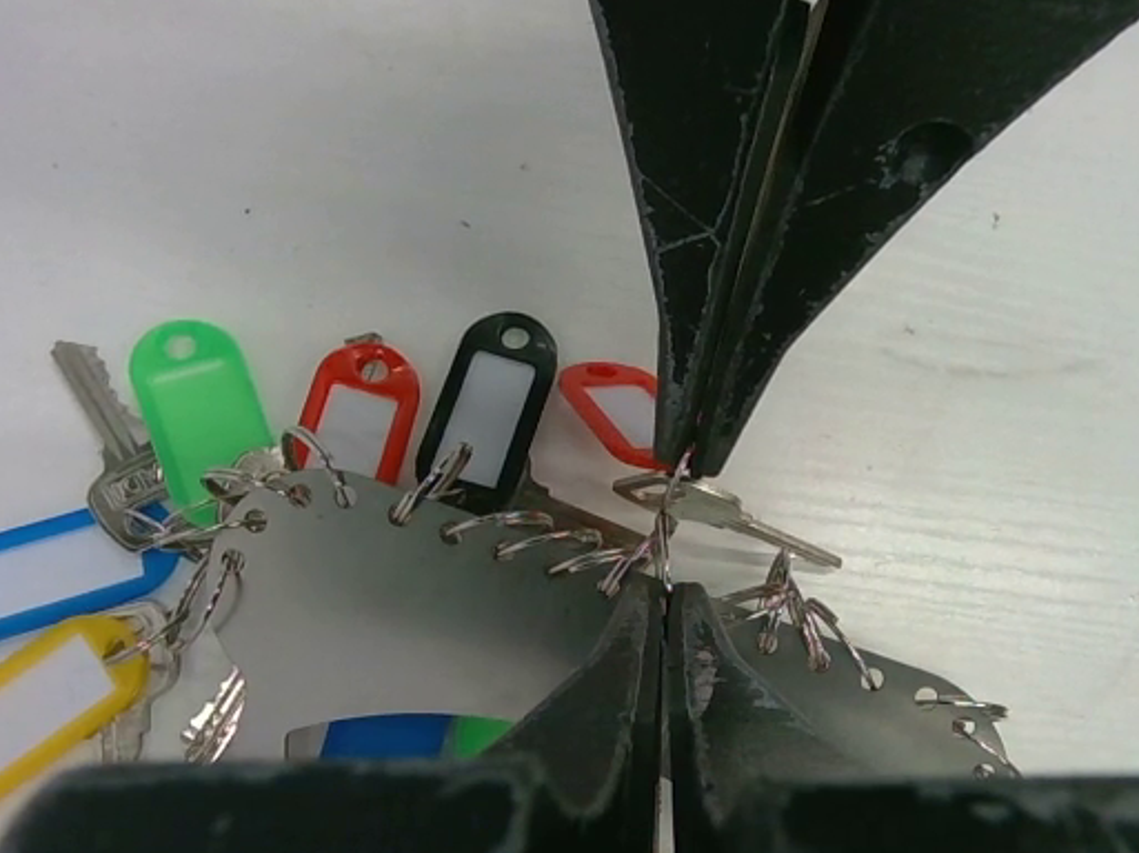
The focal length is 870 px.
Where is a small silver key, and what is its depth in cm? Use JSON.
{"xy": [129, 480], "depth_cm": 18.0}
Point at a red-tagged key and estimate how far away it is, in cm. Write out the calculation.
Position in the image: (363, 403)
Edges: (312, 387), (414, 419)
Size in pixels = sqrt((414 - 312)**2 + (419 - 387)**2) = 107 px
Real size ~ 2.4 cm
Depth = focal length * real size / size in pixels = 870 * 2.4 / 107 = 19.5 cm
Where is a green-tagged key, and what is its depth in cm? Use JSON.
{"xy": [194, 389], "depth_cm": 18.4}
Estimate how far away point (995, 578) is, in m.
0.19
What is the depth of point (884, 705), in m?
0.15
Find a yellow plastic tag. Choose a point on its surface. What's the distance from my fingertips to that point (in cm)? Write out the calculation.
Where the fingertips would meet: pixel (665, 601), depth ~ 14.9 cm
Yellow plastic tag: pixel (52, 691), depth ~ 16.9 cm
Forward = object depth - fingertip depth = 16.9 - 14.9 = 2.0 cm
Right of the fingertips ~ -12.2 cm
Down from the fingertips ~ 2.1 cm
Distance = sqrt(forward**2 + right**2 + down**2) = sqrt(2.0**2 + (-12.2)**2 + 2.1**2) = 12.5 cm
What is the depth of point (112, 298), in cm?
19.2
